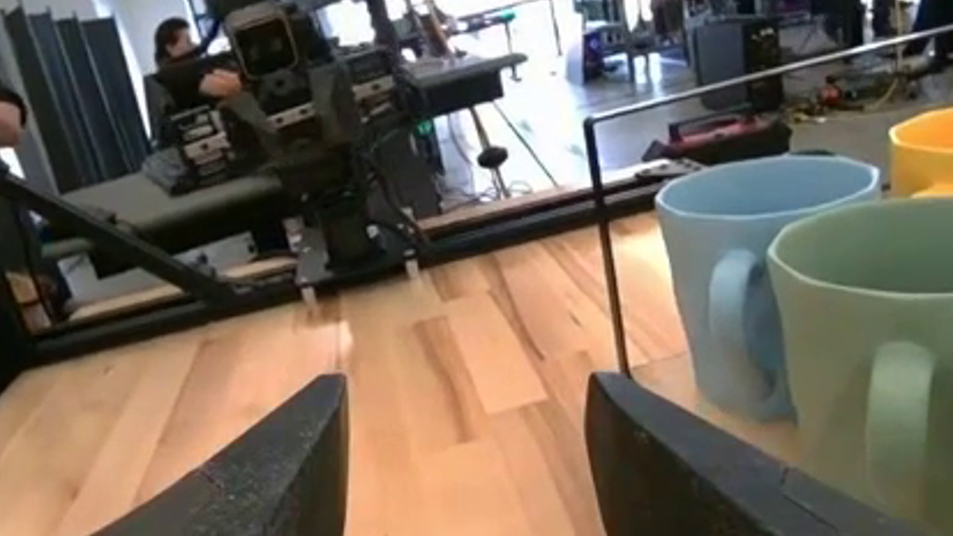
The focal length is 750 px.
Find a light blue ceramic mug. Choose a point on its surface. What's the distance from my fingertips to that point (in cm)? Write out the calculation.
Where the fingertips would meet: at (480, 399), depth ≈ 10.9 cm
Light blue ceramic mug: at (730, 350), depth ≈ 28.4 cm
Forward = object depth − fingertip depth = 28.4 − 10.9 = 17.5 cm
Right of the fingertips ≈ 11.3 cm
Down from the fingertips ≈ 1.1 cm
Straight-line distance = √(forward² + right² + down²) = √(17.5² + 11.3² + 1.1²) = 20.9 cm
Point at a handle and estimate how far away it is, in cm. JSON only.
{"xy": [901, 386], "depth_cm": 20.0}
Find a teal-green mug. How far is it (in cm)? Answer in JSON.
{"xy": [859, 266], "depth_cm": 27.2}
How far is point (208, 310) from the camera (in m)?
0.764
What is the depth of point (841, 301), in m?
0.219
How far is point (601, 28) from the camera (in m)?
4.380
